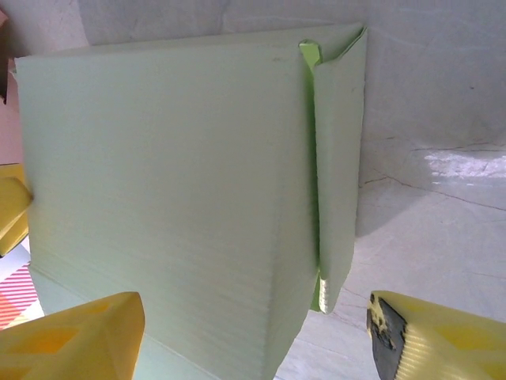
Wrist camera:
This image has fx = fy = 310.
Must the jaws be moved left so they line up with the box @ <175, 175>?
Yes.
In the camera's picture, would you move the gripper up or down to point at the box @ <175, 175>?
Up.
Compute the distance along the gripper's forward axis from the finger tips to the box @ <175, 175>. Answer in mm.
Roughly 23 millimeters.
